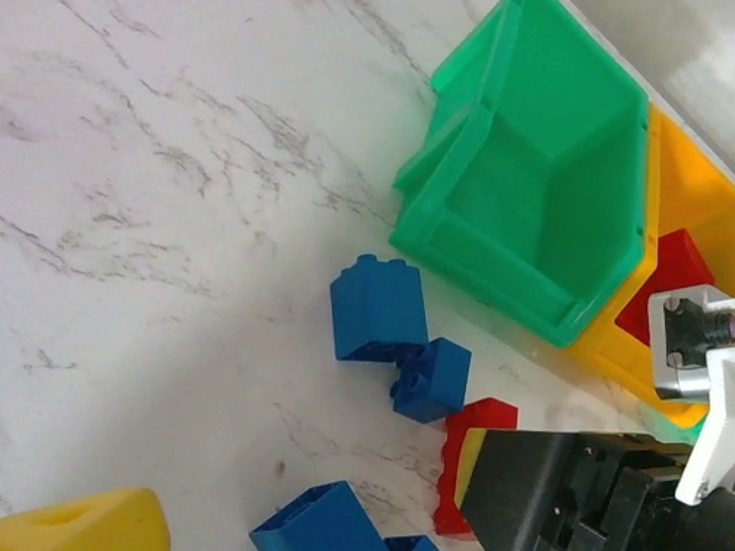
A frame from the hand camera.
toward the green bin seen at (x=525, y=183), the camera-relative depth direction for the blue brick seen at (x=320, y=545): farther
If the robot picked up the blue brick seen at (x=320, y=545), it would carry it to the orange-yellow bin seen at (x=690, y=195) by moving it to the right in the frame.
Horizontal side of the green bin seen at (x=525, y=183) where the fingertips appear: left
With the orange-yellow bin seen at (x=690, y=195) as reference, camera depth of the blue brick seen at (x=320, y=545): closer.
For the orange-yellow bin seen at (x=690, y=195) versus the blue brick seen at (x=320, y=545) in the camera frame, the vertical direction is up.
For the blue brick seen at (x=320, y=545) versus the green bin seen at (x=525, y=183) in the camera frame, the vertical direction is down.
